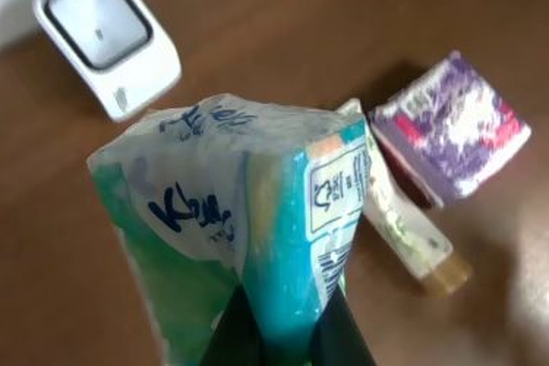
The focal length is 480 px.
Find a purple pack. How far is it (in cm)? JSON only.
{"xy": [448, 131], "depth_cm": 48.1}
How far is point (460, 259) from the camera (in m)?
0.461
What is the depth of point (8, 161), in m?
0.462
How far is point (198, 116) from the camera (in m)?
0.102
